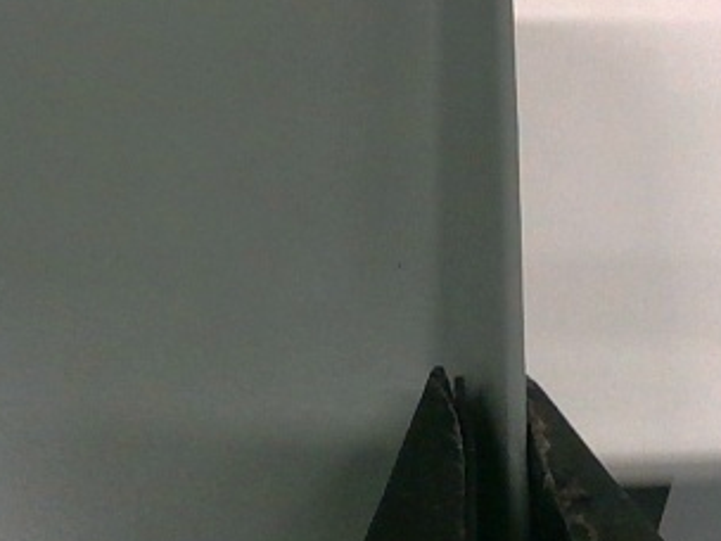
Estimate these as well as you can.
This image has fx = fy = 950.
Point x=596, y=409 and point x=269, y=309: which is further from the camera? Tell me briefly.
Of point x=596, y=409 and point x=269, y=309, the more distant from the viewpoint is point x=596, y=409.
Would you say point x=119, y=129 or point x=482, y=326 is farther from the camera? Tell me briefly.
Measured from the camera, the farther of point x=119, y=129 and point x=482, y=326 is point x=119, y=129.
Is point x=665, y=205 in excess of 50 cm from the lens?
no
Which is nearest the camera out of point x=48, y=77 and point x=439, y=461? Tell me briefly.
Of point x=439, y=461 and point x=48, y=77, the one nearer the lens is point x=439, y=461.
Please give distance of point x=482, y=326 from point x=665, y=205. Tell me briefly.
The Euclidean distance from point x=482, y=326 to point x=665, y=205 measures 12.7 cm.
